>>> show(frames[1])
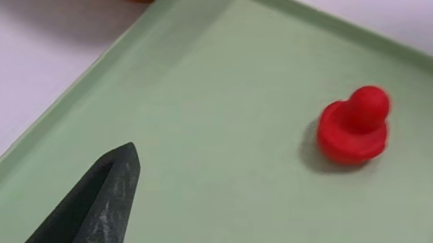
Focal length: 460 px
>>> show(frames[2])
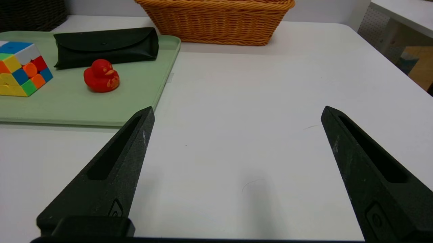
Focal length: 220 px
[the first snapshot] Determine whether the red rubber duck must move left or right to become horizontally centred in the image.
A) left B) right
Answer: A
